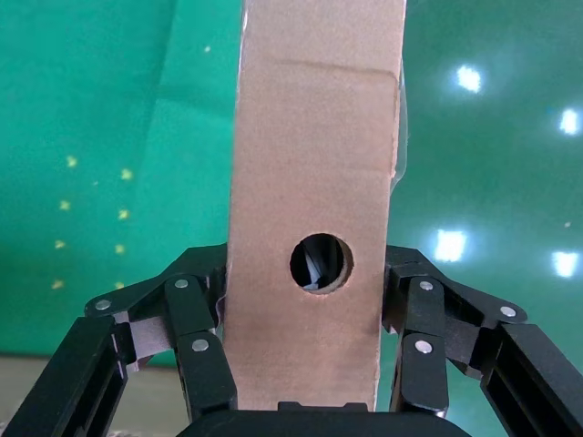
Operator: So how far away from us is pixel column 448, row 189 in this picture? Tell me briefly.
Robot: 29.3 in, roughly.
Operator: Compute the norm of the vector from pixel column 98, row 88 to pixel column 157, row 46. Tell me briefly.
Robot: About 4.1 in apart.
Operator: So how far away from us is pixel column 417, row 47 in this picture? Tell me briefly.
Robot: Approximately 28.9 in.
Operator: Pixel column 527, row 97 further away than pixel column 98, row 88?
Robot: yes
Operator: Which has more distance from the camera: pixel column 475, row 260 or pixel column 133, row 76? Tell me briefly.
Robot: Pixel column 475, row 260 is deeper.
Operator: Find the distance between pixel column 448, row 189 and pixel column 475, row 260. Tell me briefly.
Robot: 5.6 in or so.
